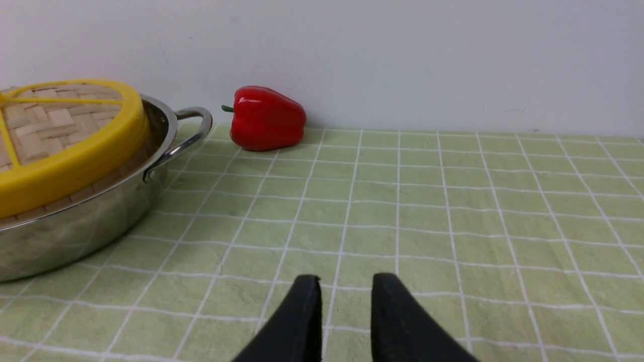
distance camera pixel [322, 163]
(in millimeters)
510 mm
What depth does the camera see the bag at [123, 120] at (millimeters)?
no bag in this image
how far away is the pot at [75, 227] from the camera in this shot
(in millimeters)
341 mm
